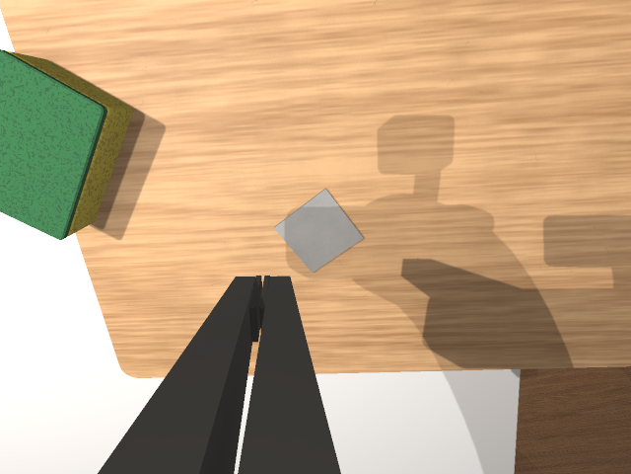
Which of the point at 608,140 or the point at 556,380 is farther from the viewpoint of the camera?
the point at 556,380

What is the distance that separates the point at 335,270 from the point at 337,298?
0.03 metres

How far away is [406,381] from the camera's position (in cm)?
32.7

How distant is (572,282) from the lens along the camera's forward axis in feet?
0.96

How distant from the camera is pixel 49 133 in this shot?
0.18m

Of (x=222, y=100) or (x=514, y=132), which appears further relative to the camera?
(x=514, y=132)

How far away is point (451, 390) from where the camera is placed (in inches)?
13.16

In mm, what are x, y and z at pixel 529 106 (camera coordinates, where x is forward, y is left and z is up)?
(235, -147, 91)

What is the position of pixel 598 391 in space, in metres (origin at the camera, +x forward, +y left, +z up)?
(1.305, -1.061, -0.587)

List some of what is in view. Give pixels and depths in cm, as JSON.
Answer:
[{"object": "sponge", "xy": [45, 144], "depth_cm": 18.0}, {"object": "tile", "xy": [318, 231], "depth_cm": 25.6}]

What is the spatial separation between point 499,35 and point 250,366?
13.15 inches

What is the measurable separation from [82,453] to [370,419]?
343 mm

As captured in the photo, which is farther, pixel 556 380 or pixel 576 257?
pixel 556 380

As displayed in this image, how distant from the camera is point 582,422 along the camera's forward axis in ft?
4.48

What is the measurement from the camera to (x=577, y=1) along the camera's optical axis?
0.702 ft

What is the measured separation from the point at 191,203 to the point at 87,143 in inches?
3.19

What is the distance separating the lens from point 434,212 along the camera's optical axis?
26.0 centimetres

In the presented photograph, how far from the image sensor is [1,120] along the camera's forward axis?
0.17m
